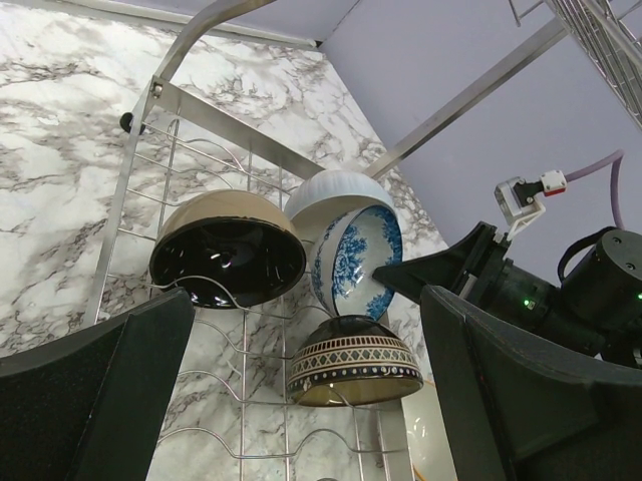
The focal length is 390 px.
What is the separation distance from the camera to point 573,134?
0.67 metres

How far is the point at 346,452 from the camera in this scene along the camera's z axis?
1.304ft

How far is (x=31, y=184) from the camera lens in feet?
1.00

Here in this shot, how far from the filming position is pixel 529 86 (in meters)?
0.68

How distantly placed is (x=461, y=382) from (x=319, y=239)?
26.2 centimetres

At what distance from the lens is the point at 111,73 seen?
408mm

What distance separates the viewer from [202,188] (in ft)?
1.39

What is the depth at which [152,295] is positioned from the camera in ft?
1.09

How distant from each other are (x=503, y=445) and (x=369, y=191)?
29.0 centimetres

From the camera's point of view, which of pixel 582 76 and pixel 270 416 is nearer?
pixel 270 416

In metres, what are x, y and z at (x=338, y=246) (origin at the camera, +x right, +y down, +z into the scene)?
(0.012, 0.000, 0.346)

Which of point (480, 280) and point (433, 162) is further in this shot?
point (433, 162)

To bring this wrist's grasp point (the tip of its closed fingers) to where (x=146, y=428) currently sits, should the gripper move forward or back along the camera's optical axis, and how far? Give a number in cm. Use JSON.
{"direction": "back", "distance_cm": 3.9}

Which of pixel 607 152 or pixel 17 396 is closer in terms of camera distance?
pixel 17 396

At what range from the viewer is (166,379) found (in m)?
0.12

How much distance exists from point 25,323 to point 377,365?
0.797 ft

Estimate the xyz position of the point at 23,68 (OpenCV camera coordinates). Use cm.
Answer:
(-26.5, -15.6, 34.3)

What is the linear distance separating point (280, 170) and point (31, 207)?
0.911 ft

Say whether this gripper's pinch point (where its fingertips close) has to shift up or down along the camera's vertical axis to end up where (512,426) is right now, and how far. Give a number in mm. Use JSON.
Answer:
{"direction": "down", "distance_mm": 19}

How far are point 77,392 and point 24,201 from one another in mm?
286

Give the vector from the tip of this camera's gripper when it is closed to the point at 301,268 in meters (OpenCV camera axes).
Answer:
(-0.011, -0.001, 0.152)

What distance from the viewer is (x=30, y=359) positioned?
8.0 centimetres

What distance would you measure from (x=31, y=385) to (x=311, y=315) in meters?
0.39

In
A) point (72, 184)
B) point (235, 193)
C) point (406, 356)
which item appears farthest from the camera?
point (72, 184)

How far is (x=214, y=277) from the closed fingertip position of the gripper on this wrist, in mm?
183

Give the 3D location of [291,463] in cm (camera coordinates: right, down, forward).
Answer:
(-3.0, 19.5, 35.0)

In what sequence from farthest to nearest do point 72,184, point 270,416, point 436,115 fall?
1. point 436,115
2. point 270,416
3. point 72,184
